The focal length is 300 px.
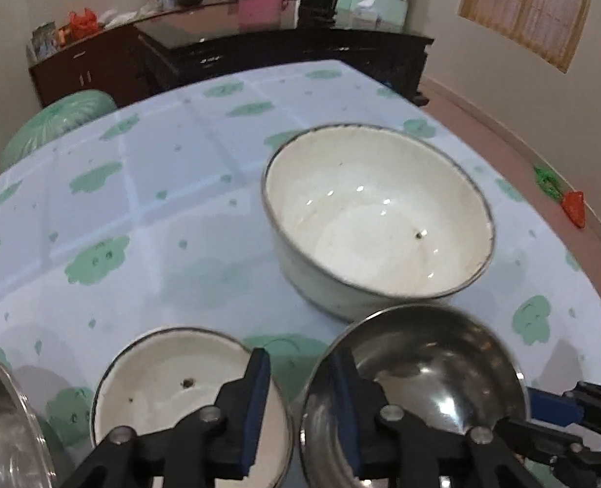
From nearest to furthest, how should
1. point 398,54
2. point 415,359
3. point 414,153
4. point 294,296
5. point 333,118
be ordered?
point 415,359 < point 294,296 < point 414,153 < point 333,118 < point 398,54

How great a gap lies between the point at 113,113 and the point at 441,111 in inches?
102.20

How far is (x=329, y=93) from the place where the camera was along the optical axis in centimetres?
40.9

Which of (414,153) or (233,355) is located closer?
(233,355)

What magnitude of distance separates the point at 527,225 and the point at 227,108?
0.402 meters

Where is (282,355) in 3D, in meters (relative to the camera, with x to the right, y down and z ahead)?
(-0.011, 0.070, 0.181)

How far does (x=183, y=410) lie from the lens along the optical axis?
0.146 m

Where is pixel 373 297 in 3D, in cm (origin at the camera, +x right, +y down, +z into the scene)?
(3.7, 2.7, 14.6)

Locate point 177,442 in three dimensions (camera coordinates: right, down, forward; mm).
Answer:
(-32, 50, 59)

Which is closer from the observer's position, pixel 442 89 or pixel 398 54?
pixel 398 54

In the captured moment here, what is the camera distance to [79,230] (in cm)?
23.1

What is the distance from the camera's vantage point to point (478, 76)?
2.063 metres

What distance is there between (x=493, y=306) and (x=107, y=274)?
32.1cm

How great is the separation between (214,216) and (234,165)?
0.071 meters

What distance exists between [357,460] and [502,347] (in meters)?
0.125

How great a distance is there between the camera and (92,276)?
8.00 inches

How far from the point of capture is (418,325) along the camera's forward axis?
15.1 cm

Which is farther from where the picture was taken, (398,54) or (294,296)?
(398,54)

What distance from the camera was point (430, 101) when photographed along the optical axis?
234.2 centimetres

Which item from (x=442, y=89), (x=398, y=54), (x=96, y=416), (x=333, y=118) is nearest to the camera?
(x=96, y=416)

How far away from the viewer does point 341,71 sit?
0.482 metres

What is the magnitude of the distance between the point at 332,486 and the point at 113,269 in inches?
8.64

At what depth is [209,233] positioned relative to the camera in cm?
23.6
